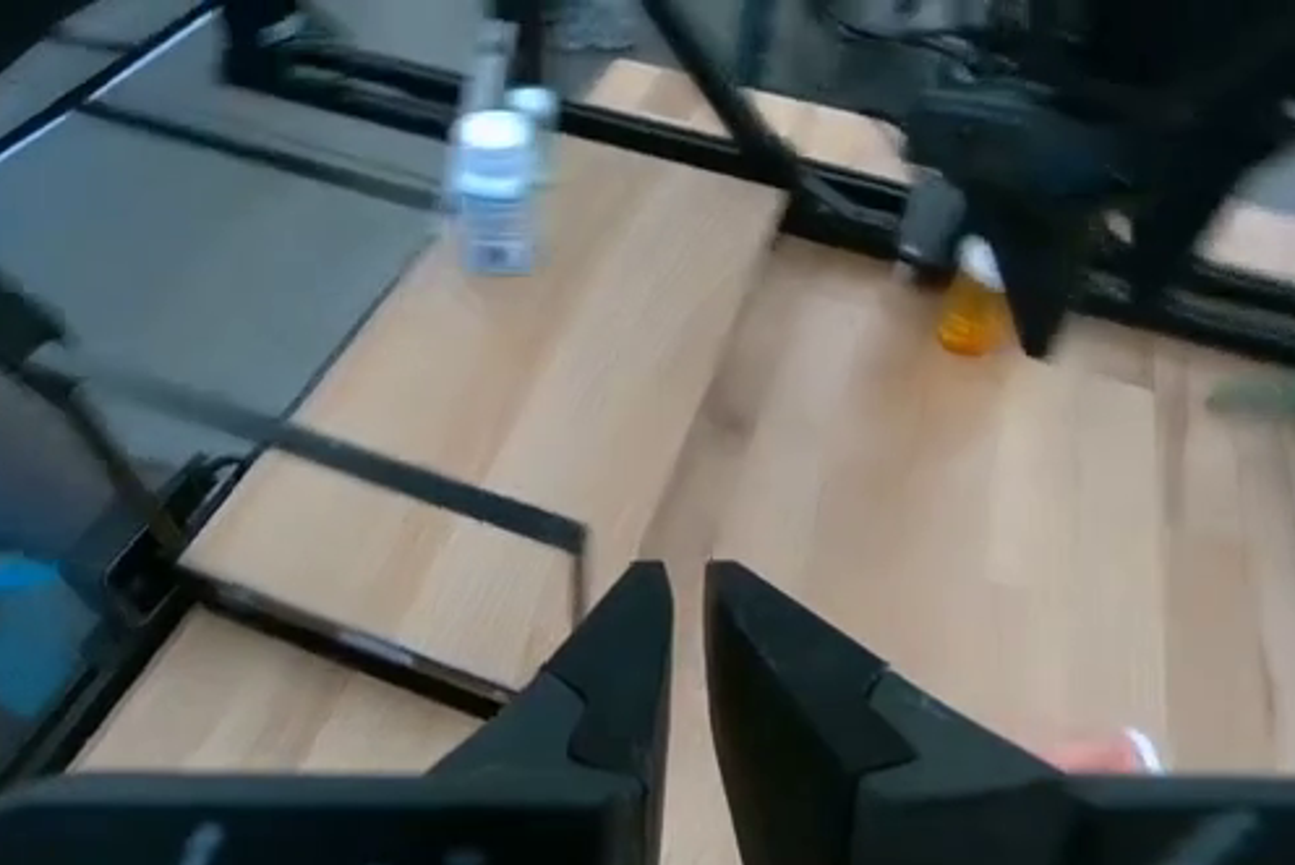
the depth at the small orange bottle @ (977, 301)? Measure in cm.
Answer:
53.7 cm
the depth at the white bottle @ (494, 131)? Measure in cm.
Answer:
47.0 cm
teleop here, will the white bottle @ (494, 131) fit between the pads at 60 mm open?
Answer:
yes
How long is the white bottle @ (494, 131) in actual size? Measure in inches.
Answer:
3.7 in
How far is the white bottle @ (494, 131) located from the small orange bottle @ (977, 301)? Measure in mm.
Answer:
317 mm
